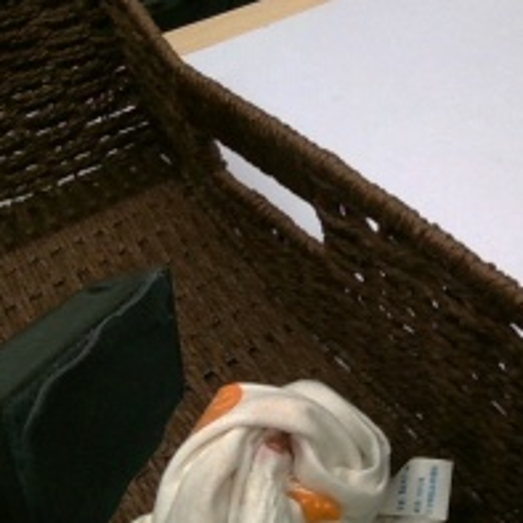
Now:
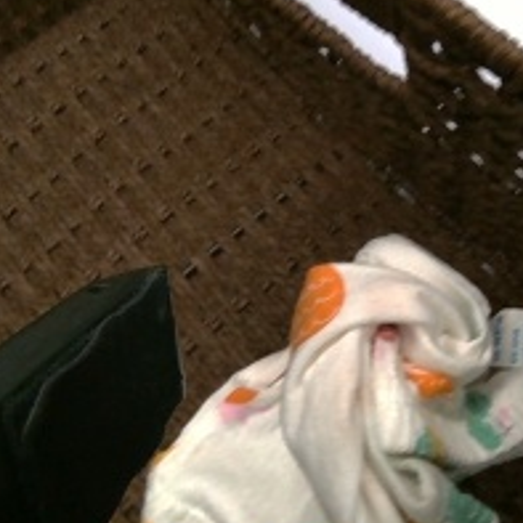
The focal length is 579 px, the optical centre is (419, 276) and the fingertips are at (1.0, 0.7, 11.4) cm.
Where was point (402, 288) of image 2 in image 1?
[293, 401]
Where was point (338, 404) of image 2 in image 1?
[203, 488]
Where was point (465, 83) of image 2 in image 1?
[358, 231]
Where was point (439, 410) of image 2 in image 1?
out of view
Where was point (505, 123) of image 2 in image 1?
[388, 260]
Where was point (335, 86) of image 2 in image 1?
[283, 261]
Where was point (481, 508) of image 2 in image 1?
out of view
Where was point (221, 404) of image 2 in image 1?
out of view
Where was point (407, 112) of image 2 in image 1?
[330, 272]
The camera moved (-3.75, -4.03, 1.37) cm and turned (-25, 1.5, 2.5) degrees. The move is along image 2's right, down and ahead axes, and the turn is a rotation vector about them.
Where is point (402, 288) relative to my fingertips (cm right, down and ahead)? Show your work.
Match in image 1: (293, 401)
Lens distortion: small
With the camera's turn undone = (293, 401) rotated by (25, -1.5, -2.5) degrees = (277, 150)
Shift in y = 150 - 288 = -138 px
Pixels from centre = 150 - 276 = -126 px
Depth = (focal length · move down - pixels from centre · move ahead) / shift = (579 · (-4.03) - (-126) · 1.37) / (-138) = (-2333.37 - (-172.62)) / (-138) = -2160.75 / (-138) = 15.7 cm
Right of the camera = (x - centre x) · depth / focal length = (402 - 419) · 15.7 / 579 = -0.5 cm
Down from the camera = (y - centre y) · depth / focal length = (288 - 276) · 15.7 / 579 = 0.3 cm
From the fingertips = (right, down, depth) - fingertips = (-0.5, 0.3, 15.7) - (1.0, 0.7, 11.4) = (-1.5, -0.4, 4.3) cm
If I closed now, would that point be between the fingertips? no
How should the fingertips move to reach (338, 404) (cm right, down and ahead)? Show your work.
Match in image 1: (203, 488)
Lens distortion: small
With the camera's turn undone = (203, 488) rotated by (25, -1.5, -2.5) degrees = (203, 236)
Shift in y = 236 - 404 = -168 px
Pixels from centre = 236 - 276 = -40 px
Depth = (focal length · move down - pixels from centre · move ahead) / shift = (579 · (-4.03) - (-40) · 1.37) / (-168) = (-2333.37 - (-54.8)) / (-168) = -2278.57 / (-168) = 13.6 cm
Right of the camera = (x - centre x) · depth / focal length = (338 - 419) · 13.6 / 579 = -1.9 cm
Down from the camera = (y - centre y) · depth / focal length = (404 - 276) · 13.6 / 579 = 3.0 cm
From the fingertips = (right, down, depth) - fingertips = (-1.9, 3.0, 13.6) - (1.0, 0.7, 11.4) = (-2.9, 2.3, 2.2) cm
If I closed now, would that point be between the fingertips? no
